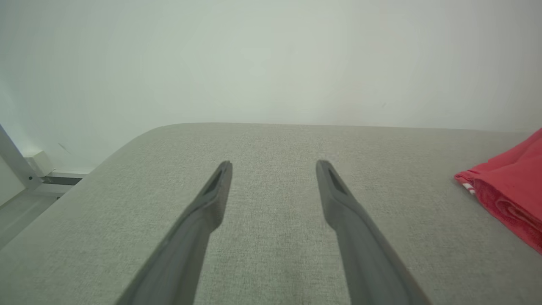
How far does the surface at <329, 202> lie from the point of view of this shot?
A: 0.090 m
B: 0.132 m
A
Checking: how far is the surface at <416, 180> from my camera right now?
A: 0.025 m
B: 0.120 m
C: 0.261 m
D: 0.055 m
C
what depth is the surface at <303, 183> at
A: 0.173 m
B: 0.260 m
B
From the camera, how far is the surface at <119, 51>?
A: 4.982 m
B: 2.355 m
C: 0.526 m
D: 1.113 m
C
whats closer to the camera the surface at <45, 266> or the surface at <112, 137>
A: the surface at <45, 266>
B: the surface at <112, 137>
A
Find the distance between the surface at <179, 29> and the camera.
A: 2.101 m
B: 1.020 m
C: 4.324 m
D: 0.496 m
D
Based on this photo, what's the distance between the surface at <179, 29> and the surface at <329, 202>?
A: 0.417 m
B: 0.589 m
B
